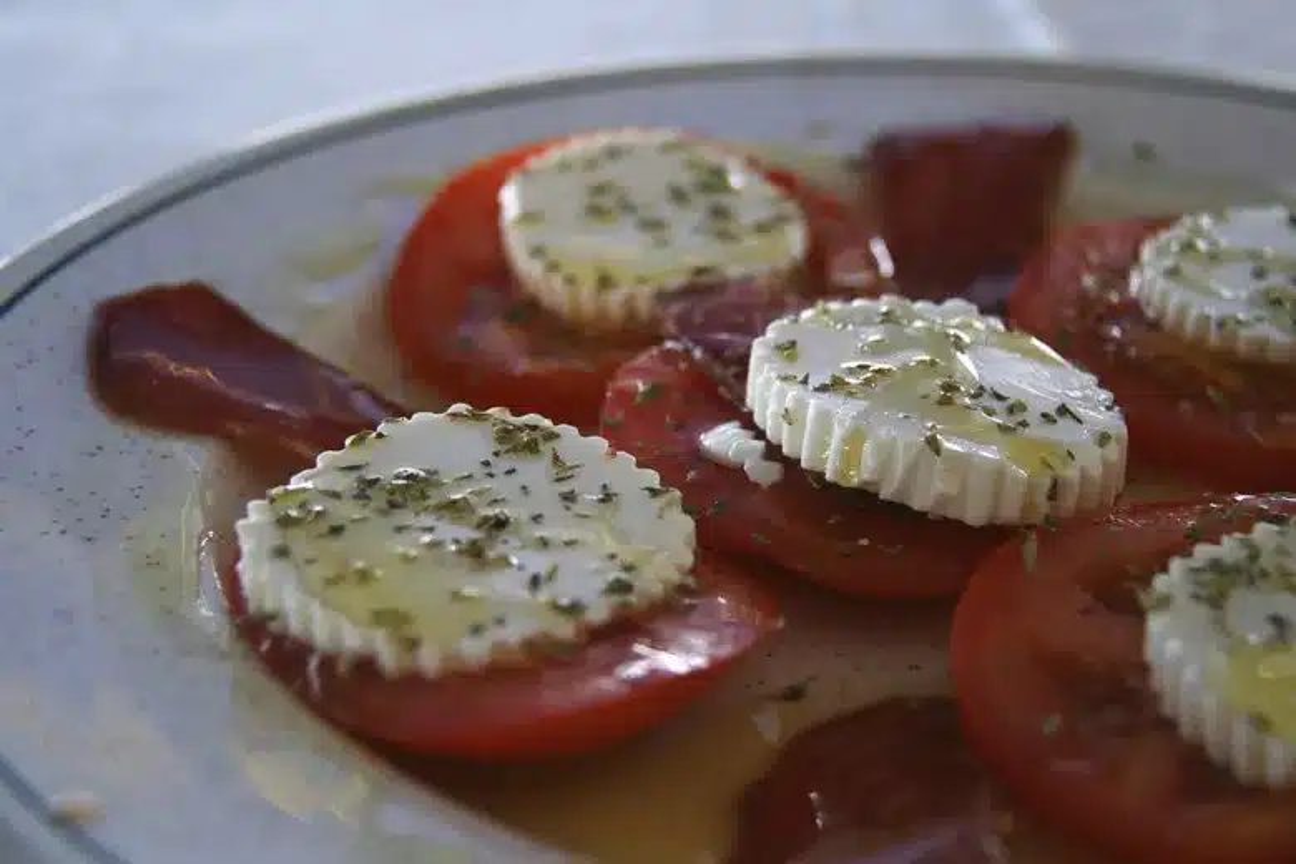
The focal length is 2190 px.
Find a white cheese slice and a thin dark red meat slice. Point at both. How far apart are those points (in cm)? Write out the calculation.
White cheese slice: pixel (462, 542), depth ≈ 28.3 cm
Thin dark red meat slice: pixel (966, 201), depth ≈ 39.7 cm
Difference across the image ≈ 9.9 cm
Depth difference = 39.7 - 28.3 = 11.4 cm
Straight-line distance = sqrt(difference across the image^2 + depth difference^2) = sqrt(9.9^2 + 11.4^2) = 15.1 cm
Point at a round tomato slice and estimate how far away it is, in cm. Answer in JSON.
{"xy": [534, 692], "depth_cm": 27.1}
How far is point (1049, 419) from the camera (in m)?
0.308
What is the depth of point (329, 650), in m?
0.276
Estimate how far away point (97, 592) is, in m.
0.288
